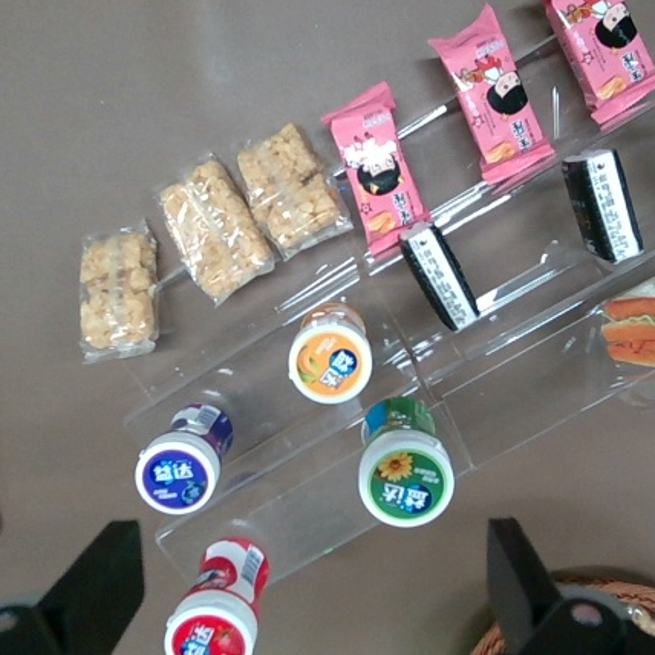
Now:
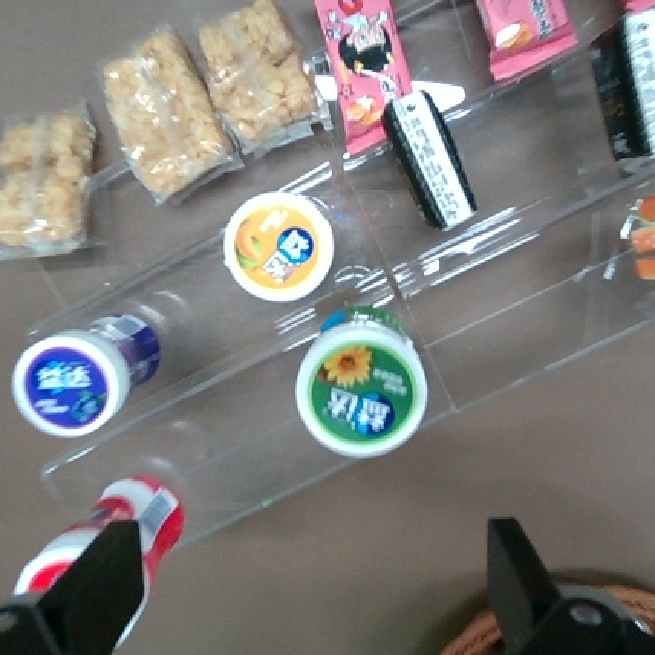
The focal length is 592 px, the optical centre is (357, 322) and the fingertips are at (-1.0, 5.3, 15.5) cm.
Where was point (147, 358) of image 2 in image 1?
[225, 439]
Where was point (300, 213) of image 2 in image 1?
[344, 336]
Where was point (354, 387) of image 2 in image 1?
[401, 481]
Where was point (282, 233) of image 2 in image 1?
[332, 354]
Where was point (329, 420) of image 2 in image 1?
[384, 504]
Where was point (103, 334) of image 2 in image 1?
[193, 431]
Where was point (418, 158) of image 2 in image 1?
[431, 280]
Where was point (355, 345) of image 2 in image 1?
[400, 452]
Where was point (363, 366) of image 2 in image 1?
[406, 466]
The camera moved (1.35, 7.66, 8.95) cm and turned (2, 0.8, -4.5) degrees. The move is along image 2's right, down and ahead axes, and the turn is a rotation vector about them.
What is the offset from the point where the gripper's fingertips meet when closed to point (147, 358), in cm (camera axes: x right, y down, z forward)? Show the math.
In image 1: (225, 439)
Lens distortion: small
Corrected for the turn = (225, 439) rotated by (-2, -0.8, 4.5) degrees = (206, 450)
Parallax in y = 450 − 358 = 92 px
Pixels from centre = 450 − 322 = 128 px
Depth = (focal length × move down − pixels from centre × move ahead) / parallax = (592 × 7.66 − 128 × 8.95) / 92 = (4534.72 − 1145.6) / 92 = 3389.12 / 92 = 36.8 cm
Right of the camera = (x − centre x) × depth / focal length = (147 − 357) × 36.8 / 592 = -13.1 cm
Down from the camera = (y − centre y) × depth / focal length = (358 − 322) × 36.8 / 592 = 2.2 cm
Offset = (right, down, depth) − fingertips = (-13.1, 2.2, 36.8) − (-1.0, 5.3, 15.5) = (-12.1, -3.1, 21.3) cm
Would the fingertips close on that exact spot? no
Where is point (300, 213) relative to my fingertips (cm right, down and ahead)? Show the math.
In image 1: (344, 336)
Lens distortion: small
Corrected for the turn = (344, 336) rotated by (-2, -0.8, 4.5) degrees = (334, 355)
Parallax in y = 355 − 213 = 142 px
Pixels from centre = 355 − 322 = 33 px
Depth = (focal length × move down − pixels from centre × move ahead) / parallax = (592 × 7.66 − 33 × 8.95) / 142 = (4534.72 − 295.35) / 142 = 4239.37 / 142 = 29.9 cm
Right of the camera = (x − centre x) × depth / focal length = (300 − 357) × 29.9 / 592 = -2.9 cm
Down from the camera = (y − centre y) × depth / focal length = (213 − 322) × 29.9 / 592 = -5.5 cm
Offset = (right, down, depth) − fingertips = (-2.9, -5.5, 29.9) − (-1.0, 5.3, 15.5) = (-1.9, -10.8, 14.4) cm
Would the fingertips close on that exact spot? no
